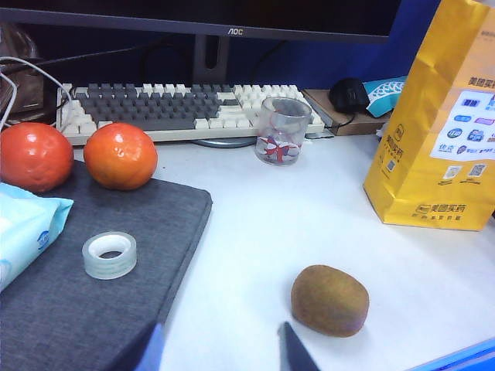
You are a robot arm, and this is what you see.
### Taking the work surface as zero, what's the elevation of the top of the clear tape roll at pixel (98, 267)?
about 1.7 inches

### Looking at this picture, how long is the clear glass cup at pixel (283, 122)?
about 4.7 inches

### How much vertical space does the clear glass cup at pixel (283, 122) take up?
about 3.4 inches

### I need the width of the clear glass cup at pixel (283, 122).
about 2.9 inches

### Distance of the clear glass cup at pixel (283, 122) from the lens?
about 20.6 inches

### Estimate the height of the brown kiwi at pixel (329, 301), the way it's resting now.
about 2.1 inches

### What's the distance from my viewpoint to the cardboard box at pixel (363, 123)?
about 27.7 inches

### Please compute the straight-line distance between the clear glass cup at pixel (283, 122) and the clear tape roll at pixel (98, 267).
about 12.8 inches

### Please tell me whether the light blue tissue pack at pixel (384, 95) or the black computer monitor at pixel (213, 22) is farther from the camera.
the light blue tissue pack

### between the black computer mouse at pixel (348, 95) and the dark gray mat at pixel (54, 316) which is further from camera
the black computer mouse

